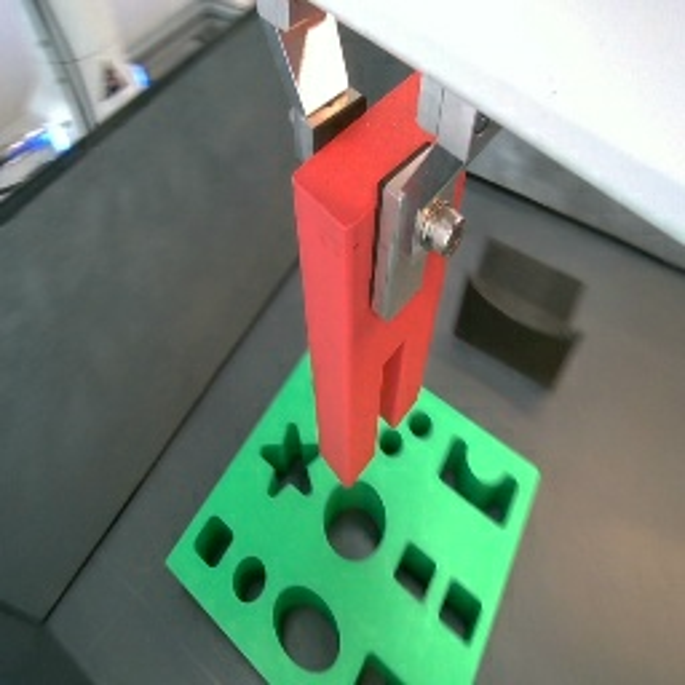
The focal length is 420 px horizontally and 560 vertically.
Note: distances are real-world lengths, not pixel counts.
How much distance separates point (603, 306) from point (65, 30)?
0.700 meters

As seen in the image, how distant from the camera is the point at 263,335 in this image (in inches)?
19.77

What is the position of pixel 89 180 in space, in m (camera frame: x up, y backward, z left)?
(0.119, -0.399, 0.235)

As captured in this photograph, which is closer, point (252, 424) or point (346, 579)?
point (346, 579)

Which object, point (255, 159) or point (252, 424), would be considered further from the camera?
point (255, 159)

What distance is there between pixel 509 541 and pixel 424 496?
7.3 cm

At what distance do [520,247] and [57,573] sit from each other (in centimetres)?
59.1

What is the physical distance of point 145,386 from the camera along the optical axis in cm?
42.2

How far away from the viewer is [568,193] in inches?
22.82

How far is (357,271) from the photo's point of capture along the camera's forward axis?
13.0cm

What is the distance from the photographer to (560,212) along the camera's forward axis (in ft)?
1.924

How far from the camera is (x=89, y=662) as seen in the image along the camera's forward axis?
34.7 cm

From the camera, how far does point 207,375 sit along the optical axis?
46.6cm

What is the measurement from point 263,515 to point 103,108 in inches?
18.19

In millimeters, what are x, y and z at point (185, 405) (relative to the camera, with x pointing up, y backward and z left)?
(-48, -448, 159)

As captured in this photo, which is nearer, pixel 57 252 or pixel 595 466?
pixel 57 252

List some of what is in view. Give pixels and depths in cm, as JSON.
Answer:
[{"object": "board", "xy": [255, 536], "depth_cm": 34.4}]

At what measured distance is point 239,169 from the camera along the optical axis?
19.77 inches
